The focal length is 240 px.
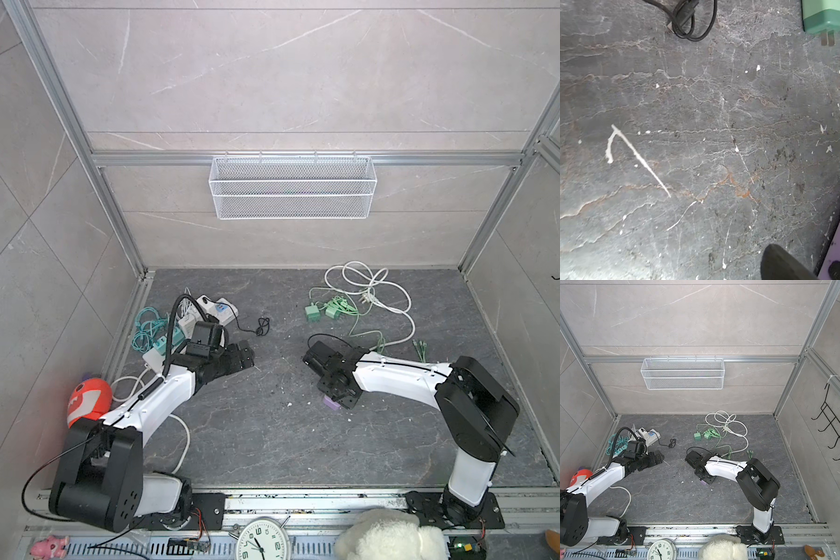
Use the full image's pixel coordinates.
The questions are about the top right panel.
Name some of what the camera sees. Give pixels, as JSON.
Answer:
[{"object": "loose black cable", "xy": [690, 11]}]

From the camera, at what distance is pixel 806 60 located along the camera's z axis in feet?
0.969

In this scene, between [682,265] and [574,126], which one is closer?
[574,126]

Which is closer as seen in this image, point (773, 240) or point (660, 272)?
point (660, 272)

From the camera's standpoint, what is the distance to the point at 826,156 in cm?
31.5

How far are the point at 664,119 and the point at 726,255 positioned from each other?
12.4 cm

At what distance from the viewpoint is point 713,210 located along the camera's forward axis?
0.721ft

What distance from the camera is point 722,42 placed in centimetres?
22.4

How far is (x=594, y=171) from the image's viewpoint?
0.157m

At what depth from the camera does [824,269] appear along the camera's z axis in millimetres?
296

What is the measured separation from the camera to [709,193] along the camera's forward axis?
0.217m

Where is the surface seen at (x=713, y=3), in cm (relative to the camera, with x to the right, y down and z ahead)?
(1.0, -11.3, 21.8)

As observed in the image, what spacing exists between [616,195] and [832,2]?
0.275 metres

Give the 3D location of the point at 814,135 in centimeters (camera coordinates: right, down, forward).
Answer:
(11.9, -0.6, 30.2)

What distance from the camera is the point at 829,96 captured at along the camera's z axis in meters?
0.320

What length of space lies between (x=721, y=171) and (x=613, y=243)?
105mm

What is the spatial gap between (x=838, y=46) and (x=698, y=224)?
0.873 feet

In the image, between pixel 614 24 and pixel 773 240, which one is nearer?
pixel 614 24
